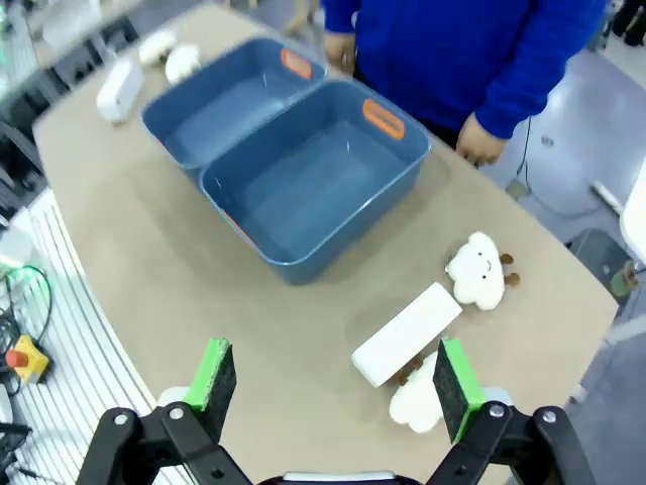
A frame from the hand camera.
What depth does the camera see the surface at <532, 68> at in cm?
45.3 cm

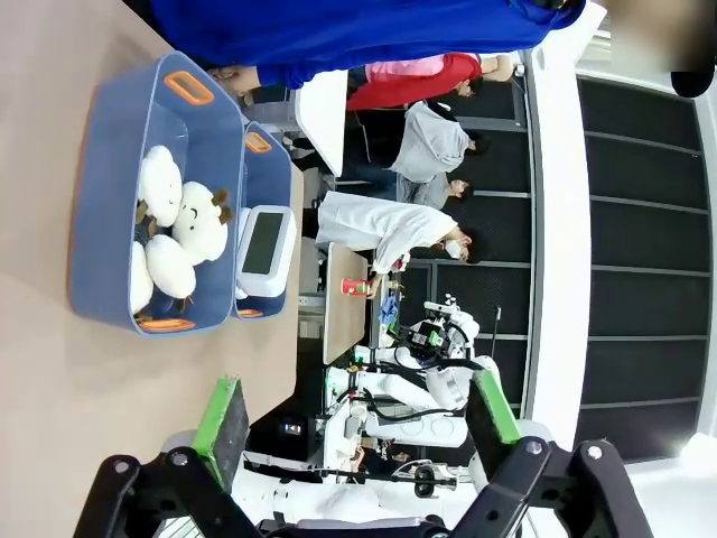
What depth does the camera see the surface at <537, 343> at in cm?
392.1 cm

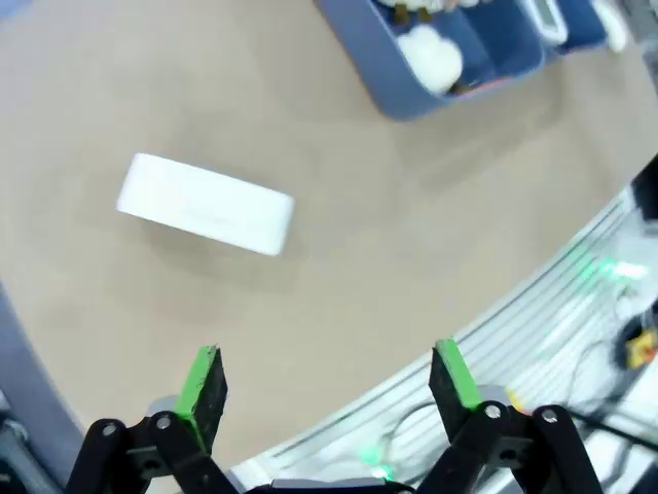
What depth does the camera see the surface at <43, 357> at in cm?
28.8 cm

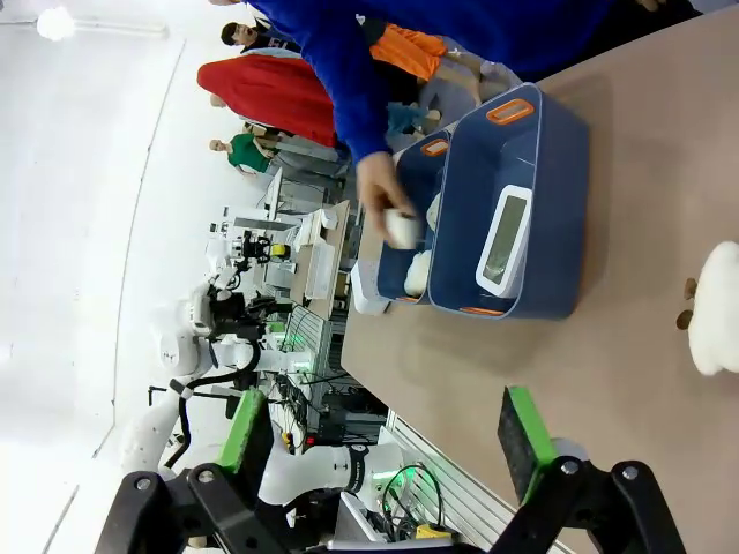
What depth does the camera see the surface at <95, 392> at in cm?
310.3 cm

